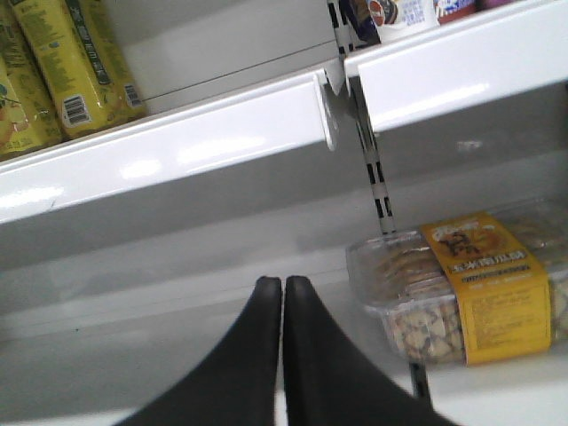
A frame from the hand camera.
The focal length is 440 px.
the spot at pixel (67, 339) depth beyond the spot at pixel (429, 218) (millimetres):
132
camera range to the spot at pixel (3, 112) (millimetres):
410
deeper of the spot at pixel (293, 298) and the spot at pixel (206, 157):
spot at pixel (206, 157)
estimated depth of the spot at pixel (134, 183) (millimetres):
228
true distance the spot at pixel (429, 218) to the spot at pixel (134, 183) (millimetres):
432
